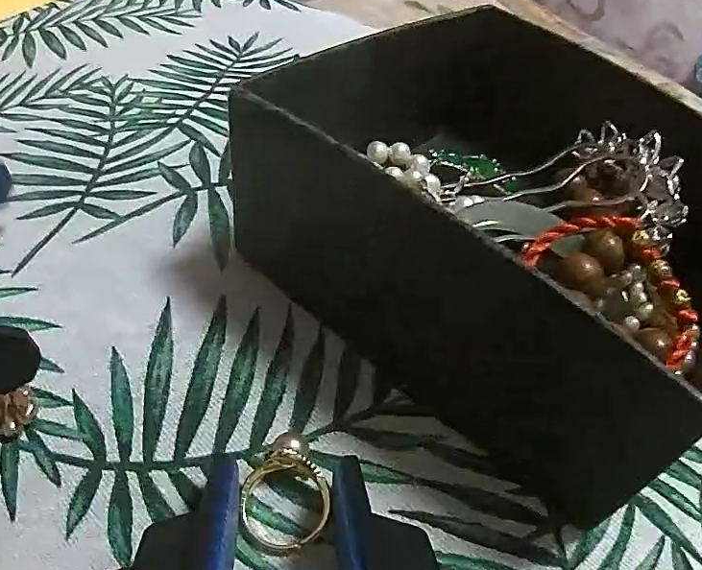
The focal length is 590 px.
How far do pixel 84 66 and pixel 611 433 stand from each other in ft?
0.88

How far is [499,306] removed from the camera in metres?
0.11

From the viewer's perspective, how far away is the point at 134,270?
6.54 inches

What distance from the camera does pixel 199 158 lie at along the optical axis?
0.679ft

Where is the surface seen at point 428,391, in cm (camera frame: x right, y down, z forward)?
(1.9, 2.6, 14.1)

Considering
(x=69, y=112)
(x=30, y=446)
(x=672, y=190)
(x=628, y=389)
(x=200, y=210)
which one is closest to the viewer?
(x=628, y=389)

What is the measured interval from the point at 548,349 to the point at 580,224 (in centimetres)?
6.9

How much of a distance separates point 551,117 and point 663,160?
49 millimetres

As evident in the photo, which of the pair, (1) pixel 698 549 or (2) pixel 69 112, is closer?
(1) pixel 698 549

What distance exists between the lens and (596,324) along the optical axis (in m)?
0.10

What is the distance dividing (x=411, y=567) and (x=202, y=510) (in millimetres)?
38

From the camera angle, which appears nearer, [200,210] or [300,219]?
[300,219]

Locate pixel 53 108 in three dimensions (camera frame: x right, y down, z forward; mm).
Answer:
(-126, -79, 225)

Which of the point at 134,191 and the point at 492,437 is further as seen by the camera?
the point at 134,191

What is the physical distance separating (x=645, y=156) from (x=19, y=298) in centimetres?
20.2

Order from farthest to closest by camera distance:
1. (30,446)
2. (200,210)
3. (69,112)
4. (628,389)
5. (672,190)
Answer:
(69,112)
(200,210)
(672,190)
(30,446)
(628,389)

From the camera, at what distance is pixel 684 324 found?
13.9cm

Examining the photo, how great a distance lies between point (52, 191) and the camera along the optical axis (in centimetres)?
18.7

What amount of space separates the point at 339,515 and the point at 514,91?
17.1 centimetres

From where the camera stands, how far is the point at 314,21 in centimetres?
30.0

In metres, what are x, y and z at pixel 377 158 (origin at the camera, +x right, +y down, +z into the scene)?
(0.009, -0.041, 0.188)

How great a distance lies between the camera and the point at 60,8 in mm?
310

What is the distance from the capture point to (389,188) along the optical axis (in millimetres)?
116
